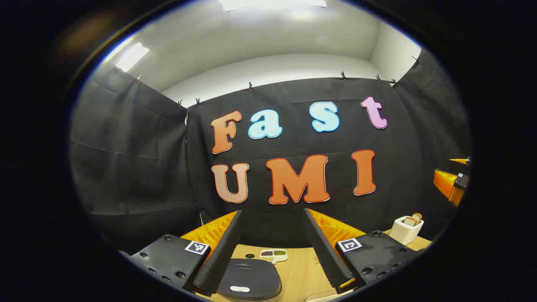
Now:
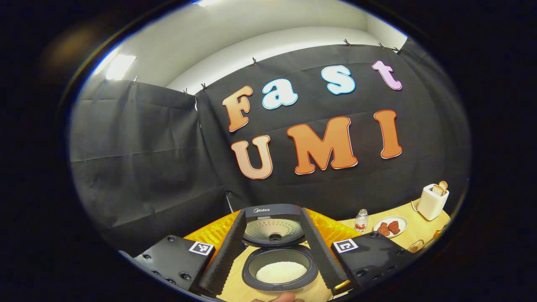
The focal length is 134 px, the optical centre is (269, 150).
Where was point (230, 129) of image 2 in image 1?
[214, 151]
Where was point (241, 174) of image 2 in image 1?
[217, 196]
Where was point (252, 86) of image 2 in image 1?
[242, 112]
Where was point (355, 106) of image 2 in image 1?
[335, 145]
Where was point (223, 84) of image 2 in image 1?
[215, 104]
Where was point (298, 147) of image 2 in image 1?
[274, 179]
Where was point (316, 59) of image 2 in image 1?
[308, 93]
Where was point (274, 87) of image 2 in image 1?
[262, 117]
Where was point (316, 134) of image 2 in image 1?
[294, 169]
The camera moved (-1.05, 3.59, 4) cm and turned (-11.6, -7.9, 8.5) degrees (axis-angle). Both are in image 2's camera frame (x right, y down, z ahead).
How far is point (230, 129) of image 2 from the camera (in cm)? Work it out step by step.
In image 1: (214, 151)
Lens distortion: small
Without the rotation = (214, 151) rotated by (11.6, 7.9, -8.5) degrees = (233, 131)
Disparity in x = 233 - 230 = 3 px, too small to triangulate
Depth ~ 95.4 cm
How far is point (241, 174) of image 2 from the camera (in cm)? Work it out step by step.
In image 1: (217, 196)
Lens distortion: too large to triangulate
Depth ~ 101.9 cm
